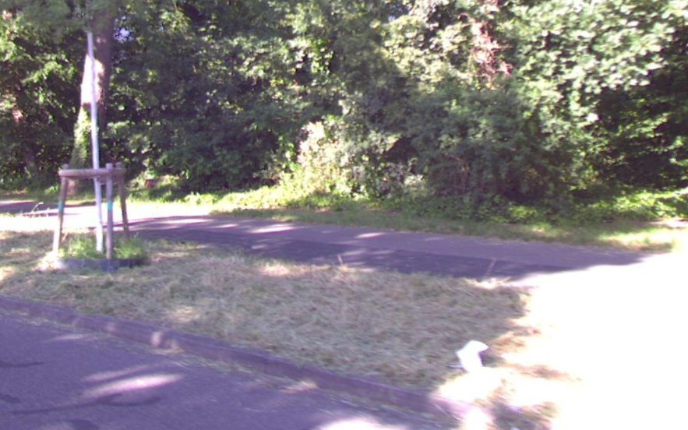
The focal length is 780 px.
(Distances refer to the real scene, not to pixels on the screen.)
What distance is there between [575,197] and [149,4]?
9313mm

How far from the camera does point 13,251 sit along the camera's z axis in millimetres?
9357

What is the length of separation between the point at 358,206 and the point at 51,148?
38.0ft

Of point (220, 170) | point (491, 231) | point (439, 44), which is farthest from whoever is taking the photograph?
point (220, 170)

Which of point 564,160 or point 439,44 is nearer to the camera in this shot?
point 564,160

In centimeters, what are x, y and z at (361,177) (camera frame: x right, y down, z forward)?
(38, -84, 1777)

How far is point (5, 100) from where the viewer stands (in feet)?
77.2

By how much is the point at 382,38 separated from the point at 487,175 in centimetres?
346

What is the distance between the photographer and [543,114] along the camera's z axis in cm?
1366

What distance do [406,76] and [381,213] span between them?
115 inches

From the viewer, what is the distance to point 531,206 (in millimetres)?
13695

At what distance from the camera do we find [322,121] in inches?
745

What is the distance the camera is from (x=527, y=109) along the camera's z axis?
44.4 feet

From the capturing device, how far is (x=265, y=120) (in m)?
18.3

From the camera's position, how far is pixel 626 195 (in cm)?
1608

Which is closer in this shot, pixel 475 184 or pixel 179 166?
pixel 475 184

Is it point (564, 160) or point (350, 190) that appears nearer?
point (564, 160)

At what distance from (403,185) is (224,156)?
5048mm

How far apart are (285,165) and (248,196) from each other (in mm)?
2301

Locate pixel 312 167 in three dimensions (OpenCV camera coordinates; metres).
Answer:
(-0.71, -1.03, 17.16)

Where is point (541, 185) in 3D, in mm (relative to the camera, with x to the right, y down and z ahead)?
(3480, -547, 14455)

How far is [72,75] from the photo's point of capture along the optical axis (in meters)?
21.3

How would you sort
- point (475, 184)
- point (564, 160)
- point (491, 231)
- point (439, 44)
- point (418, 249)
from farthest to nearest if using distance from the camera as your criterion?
1. point (439, 44)
2. point (564, 160)
3. point (475, 184)
4. point (491, 231)
5. point (418, 249)
